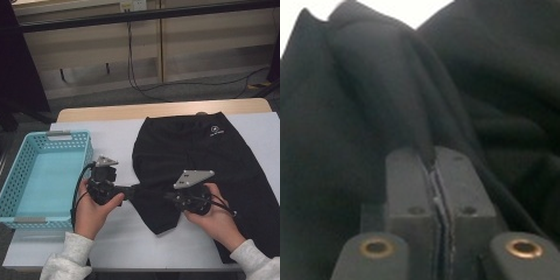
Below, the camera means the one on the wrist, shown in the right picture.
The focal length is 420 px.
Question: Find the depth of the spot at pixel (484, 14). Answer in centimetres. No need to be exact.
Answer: 18 cm

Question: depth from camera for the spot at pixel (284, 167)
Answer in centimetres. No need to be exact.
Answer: 14 cm

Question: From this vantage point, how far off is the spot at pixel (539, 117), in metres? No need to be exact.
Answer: 0.14 m

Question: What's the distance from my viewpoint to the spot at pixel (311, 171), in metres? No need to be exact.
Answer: 0.13 m

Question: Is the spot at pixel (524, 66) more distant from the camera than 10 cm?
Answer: Yes

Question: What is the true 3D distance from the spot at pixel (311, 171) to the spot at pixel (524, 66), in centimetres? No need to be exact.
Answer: 8 cm

